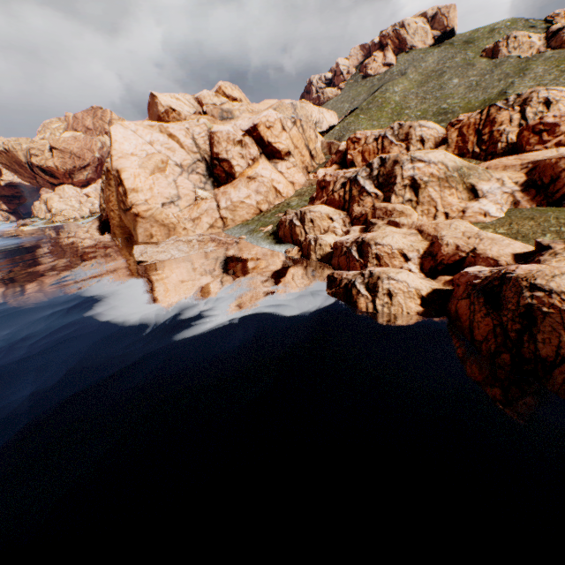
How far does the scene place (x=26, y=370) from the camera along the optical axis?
1504 centimetres

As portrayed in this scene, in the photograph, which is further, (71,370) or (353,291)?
(353,291)

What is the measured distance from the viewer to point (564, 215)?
21625mm

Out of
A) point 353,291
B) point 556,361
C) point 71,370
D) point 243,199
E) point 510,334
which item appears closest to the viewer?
point 556,361

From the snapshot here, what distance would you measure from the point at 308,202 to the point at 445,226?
81.1ft

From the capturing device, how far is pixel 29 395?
1305cm

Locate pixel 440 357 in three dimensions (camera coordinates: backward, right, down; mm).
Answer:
(-13125, 7362, 3466)

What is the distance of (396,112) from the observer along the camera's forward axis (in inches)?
3012

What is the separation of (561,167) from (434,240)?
1324 centimetres

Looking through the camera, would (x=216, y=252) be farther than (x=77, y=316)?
Yes

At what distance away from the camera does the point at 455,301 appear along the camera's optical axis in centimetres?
1534

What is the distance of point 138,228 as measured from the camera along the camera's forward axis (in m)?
46.6

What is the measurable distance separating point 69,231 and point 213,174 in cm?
3892

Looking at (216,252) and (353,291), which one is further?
(216,252)

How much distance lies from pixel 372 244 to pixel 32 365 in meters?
23.0

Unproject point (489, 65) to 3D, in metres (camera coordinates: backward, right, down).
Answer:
(-77.88, 57.07, -59.74)

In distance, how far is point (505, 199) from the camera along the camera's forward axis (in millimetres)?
25141

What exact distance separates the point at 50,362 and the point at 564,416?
2317cm

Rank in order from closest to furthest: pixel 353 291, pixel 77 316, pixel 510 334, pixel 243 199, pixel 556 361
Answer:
pixel 556 361, pixel 510 334, pixel 353 291, pixel 77 316, pixel 243 199

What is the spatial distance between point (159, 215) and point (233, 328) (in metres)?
36.1

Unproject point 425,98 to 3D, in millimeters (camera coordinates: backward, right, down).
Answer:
(-78000, 39609, -50822)

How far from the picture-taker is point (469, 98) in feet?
223

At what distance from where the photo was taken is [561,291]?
1066cm
